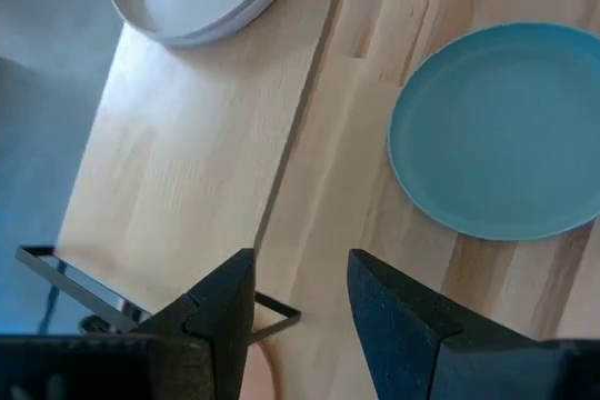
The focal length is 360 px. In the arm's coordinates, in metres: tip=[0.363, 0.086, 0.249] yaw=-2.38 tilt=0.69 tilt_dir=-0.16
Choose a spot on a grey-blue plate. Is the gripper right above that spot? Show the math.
Grey-blue plate: at (507, 137)
Where the gripper would land: (409, 269)
Error right in the image ≈ 0.089 m
Error up in the image ≈ 0.114 m
Image right, in the arm's axes = (cos(yaw), sin(yaw)) = (cos(-2.38), sin(-2.38)) = (-0.724, -0.690)
Image up, in the arm's axes = (-sin(yaw), cos(yaw)) = (0.690, -0.724)
Move = error right × image right + error up × image up = 0.089 × (-0.724, -0.690) + 0.114 × (0.690, -0.724) = (0.014, -0.144) m
Goal = tip + move = (0.363, 0.086) + (0.014, -0.144) = (0.377, -0.058) m
Length of the move = √(0.014² + (-0.144)²) = 0.145 m
Lined up (within 0.02 m)? 0.145 ≥ 0.02, so no
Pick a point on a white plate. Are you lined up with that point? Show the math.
White plate: at (180, 22)
Where the gripper would land: (409, 269)
Error right in the image ≈ -0.132 m
Error up in the image ≈ 0.184 m
Image right, in the arm's axes = (cos(yaw), sin(yaw)) = (cos(-2.38), sin(-2.38)) = (-0.724, -0.690)
Image up, in the arm's axes = (-sin(yaw), cos(yaw)) = (0.690, -0.724)
Move = error right × image right + error up × image up = -0.132 × (-0.724, -0.690) + 0.184 × (0.690, -0.724) = (0.223, -0.042) m
Goal = tip + move = (0.363, 0.086) + (0.223, -0.042) = (0.586, 0.044) m
Length of the move = √(0.223² + (-0.042)²) = 0.227 m
Lined up (within 0.02 m)? 0.227 ≥ 0.02, so no
